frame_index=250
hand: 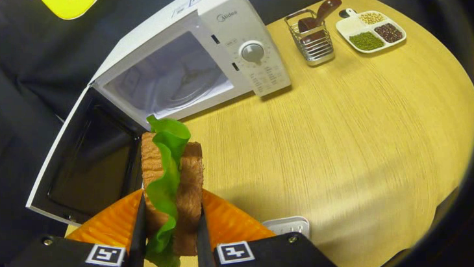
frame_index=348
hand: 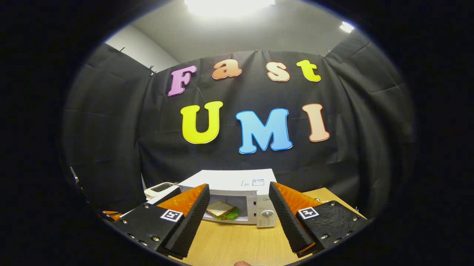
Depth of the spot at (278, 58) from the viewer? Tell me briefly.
Close to 776 millimetres.
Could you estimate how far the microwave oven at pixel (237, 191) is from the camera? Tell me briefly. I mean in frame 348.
Looks like 365 millimetres.
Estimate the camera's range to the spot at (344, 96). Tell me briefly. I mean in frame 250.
It's about 356 millimetres away.
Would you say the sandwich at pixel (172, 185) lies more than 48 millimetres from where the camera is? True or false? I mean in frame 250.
True
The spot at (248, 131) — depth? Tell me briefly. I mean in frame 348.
The spot at (248, 131) sits about 741 millimetres away.
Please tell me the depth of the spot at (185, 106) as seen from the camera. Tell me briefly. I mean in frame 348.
Somewhere near 805 millimetres.
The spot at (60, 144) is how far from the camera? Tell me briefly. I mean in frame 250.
Roughly 259 millimetres.
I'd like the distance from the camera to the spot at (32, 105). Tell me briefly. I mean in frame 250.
Depth: 643 millimetres.
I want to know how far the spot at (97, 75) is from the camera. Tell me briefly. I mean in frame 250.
Looks like 376 millimetres.
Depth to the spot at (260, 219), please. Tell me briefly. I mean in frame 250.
It's about 309 millimetres away.
